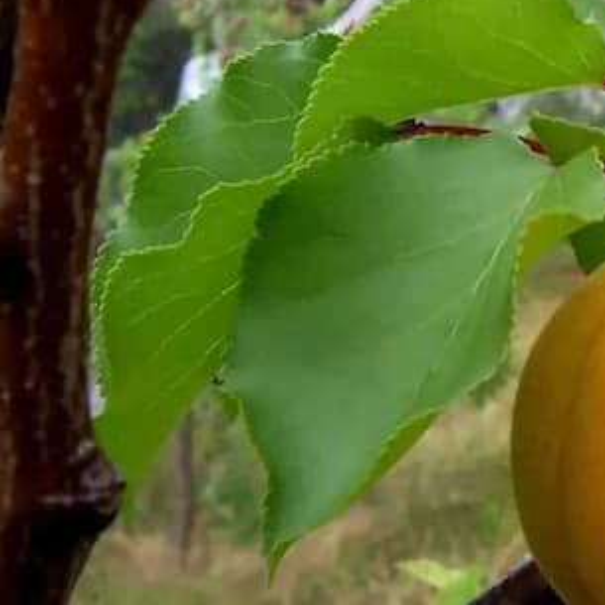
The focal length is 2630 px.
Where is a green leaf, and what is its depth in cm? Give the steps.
Pixel: (191, 246)
Edge pixels: (108, 453), (274, 44)
Span in pixels = √((274 - 108)² + (453 - 44)²) = 441 px
Real span ≈ 5.1 cm
Distance from the camera = focal length · real span / span in pixels = 2630 · 5.1 / 441 = 30.4 cm
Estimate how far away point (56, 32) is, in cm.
22.4
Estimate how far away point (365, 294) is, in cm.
28.2
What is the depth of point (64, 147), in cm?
22.9
